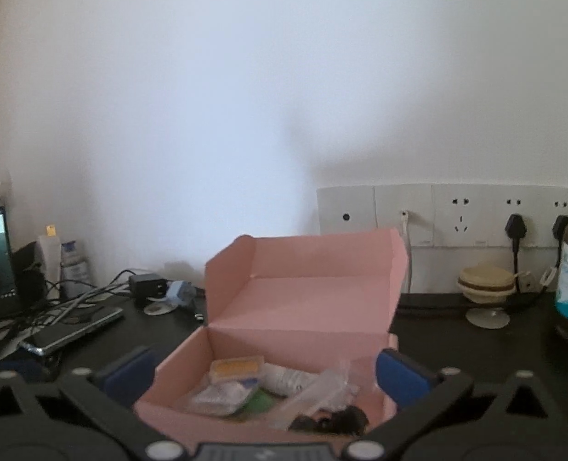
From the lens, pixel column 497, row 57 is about 15.0 inches away.
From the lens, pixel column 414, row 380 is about 3.4 inches away.
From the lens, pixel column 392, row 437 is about 2.3 inches away.
